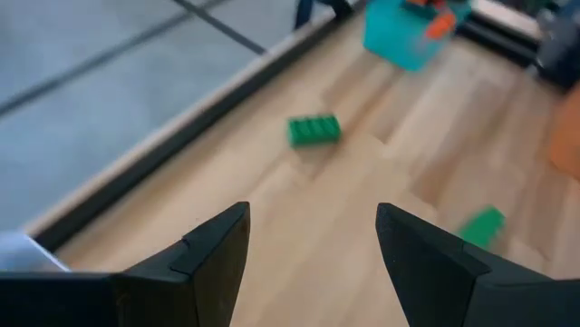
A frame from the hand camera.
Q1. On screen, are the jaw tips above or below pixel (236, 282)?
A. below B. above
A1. B

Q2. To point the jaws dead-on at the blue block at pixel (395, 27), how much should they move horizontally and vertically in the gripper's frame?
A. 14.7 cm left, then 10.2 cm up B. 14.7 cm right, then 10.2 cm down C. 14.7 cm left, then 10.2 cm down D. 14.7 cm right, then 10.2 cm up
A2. D

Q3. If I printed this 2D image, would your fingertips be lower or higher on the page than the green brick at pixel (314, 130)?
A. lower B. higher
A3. A

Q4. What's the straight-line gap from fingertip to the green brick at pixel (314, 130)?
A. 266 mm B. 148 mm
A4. A

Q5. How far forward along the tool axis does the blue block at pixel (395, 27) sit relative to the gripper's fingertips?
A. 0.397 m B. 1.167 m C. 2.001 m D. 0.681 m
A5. A

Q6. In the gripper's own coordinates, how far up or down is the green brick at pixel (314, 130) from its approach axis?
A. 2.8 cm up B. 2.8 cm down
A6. B

